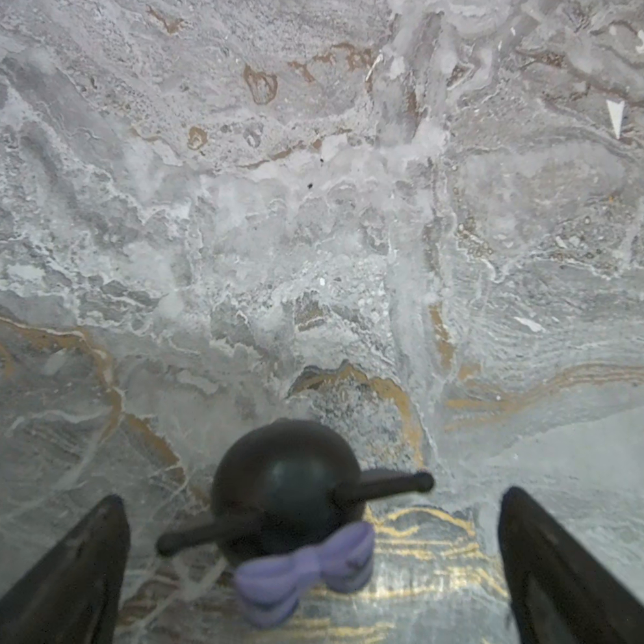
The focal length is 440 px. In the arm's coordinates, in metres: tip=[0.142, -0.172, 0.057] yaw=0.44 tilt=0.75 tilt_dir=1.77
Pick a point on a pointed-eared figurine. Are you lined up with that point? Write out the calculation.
Pointed-eared figurine: pixel (281, 481)
Spot straight below the gripper: (307, 500)
Gap right in the image ≈ -0.006 m
Gap up in the image ≈ 0.004 m
Image right, in the arm's axes = (cos(yaw), sin(yaw)) = (cos(0.44), sin(0.44)) = (0.905, 0.426)
Image up, in the arm's axes = (-sin(yaw), cos(yaw)) = (-0.426, 0.905)
Move = gap right × image right + gap up × image up = -0.006 × (0.905, 0.426) + 0.004 × (-0.426, 0.905) = (-0.007, 0.001) m
Target = tip + move = (0.142, -0.172) + (-0.007, 0.001) = (0.135, -0.171) m
Distance to move = √((-0.007)² + 0.001²) = 0.007 m
Lined up (within 0.02 m)? 0.007 < 0.02, so yes
